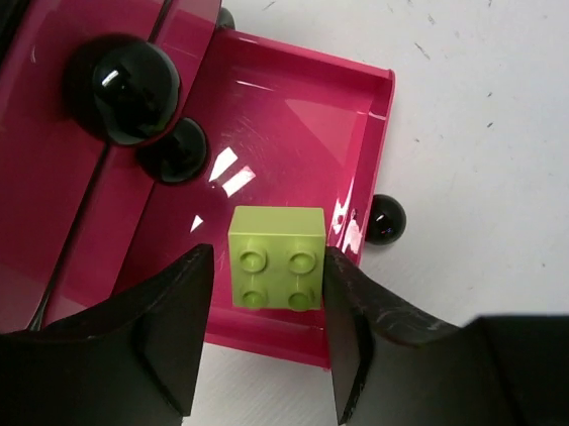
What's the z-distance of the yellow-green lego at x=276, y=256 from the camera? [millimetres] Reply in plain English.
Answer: From the lens, the yellow-green lego at x=276, y=256 is about 132 mm away.
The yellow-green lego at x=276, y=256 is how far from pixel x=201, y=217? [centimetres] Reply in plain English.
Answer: In the real scene, pixel x=201, y=217 and the yellow-green lego at x=276, y=256 are separated by 12.6 cm, point to point.
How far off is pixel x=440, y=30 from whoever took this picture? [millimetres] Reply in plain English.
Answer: The distance between the lens and pixel x=440, y=30 is 277 mm.
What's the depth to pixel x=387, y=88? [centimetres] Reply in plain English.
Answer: The distance between the lens and pixel x=387, y=88 is 23.3 cm.
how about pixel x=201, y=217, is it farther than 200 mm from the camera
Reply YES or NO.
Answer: YES
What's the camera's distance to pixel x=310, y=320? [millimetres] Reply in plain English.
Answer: Relative to the camera, pixel x=310, y=320 sits at a depth of 243 mm.
